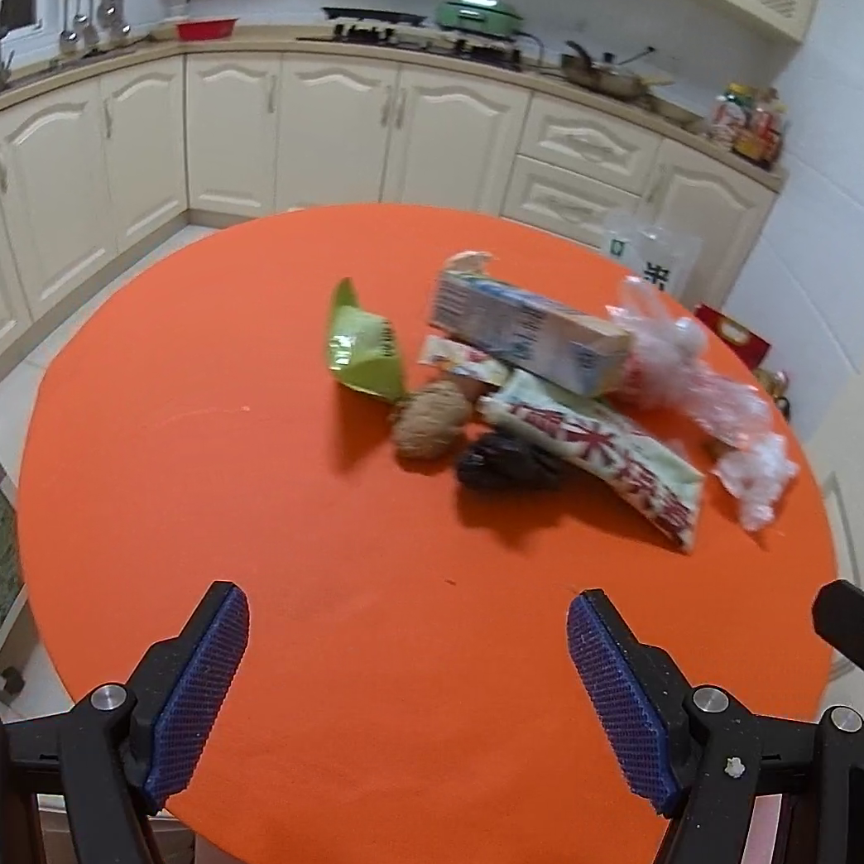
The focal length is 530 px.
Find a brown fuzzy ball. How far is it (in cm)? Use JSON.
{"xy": [434, 415], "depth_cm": 30.5}
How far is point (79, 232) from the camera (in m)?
1.364
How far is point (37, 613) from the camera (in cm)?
21.4
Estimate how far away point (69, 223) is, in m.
1.298
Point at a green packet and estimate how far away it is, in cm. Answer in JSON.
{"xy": [360, 341], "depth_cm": 30.9}
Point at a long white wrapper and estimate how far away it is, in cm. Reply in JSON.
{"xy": [590, 434], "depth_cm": 29.7}
